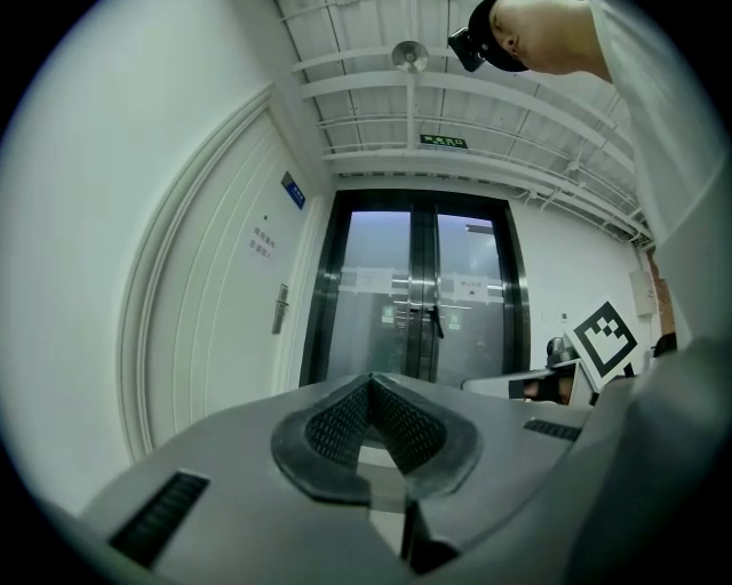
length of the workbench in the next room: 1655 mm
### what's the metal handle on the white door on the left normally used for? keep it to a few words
opening and closing the door

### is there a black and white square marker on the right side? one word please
yes

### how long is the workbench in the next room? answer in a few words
1655 mm

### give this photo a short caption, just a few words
gripper facing doors in a white room

### How far is point column 294, row 256 away from the point @ column 279, row 307? I need it in m. Leave out the unit.
0.390

### How much more depth does point column 328, row 174 have than point column 271, row 155? I need it in m. Leave out the unit.
0.714

